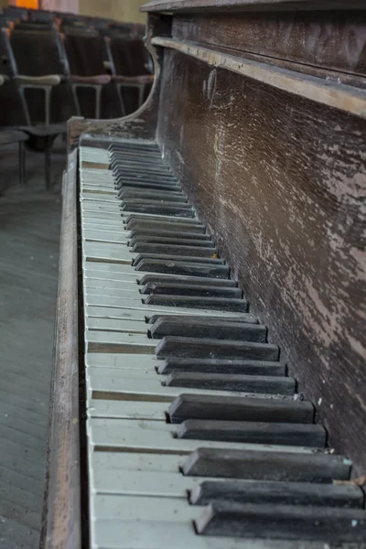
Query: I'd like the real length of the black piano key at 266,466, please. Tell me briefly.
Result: Roughly 3.8 inches at its longest.
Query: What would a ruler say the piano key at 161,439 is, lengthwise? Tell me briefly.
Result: It's 5.4 inches long.
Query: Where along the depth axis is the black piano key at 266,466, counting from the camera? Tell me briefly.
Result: Looks like 21.7 inches.
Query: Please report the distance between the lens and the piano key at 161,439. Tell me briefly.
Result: The depth is 22.0 inches.
